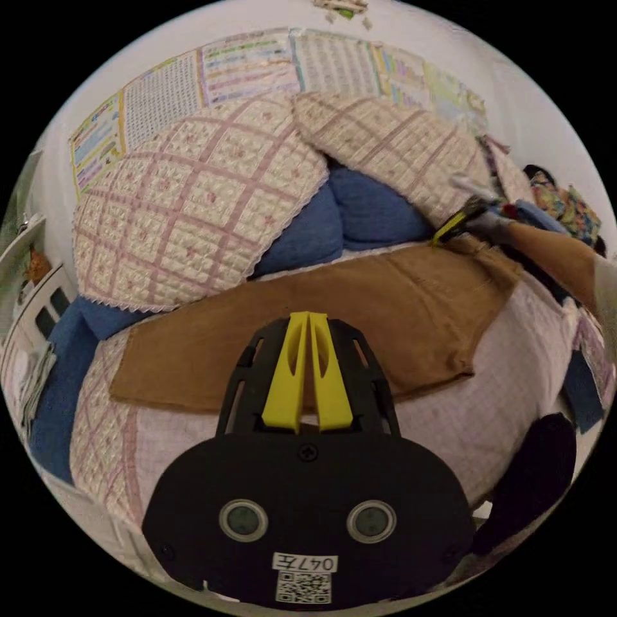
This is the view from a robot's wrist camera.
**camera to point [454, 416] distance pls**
Roughly 10.8 in from the viewpoint.

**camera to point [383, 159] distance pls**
Roughly 24.8 in from the viewpoint.

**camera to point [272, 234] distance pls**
Roughly 25.6 in from the viewpoint.

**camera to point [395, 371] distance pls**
Roughly 14.5 in from the viewpoint.

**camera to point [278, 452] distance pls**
Roughly 1.9 in from the viewpoint.

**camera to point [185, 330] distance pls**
Roughly 23.5 in from the viewpoint.

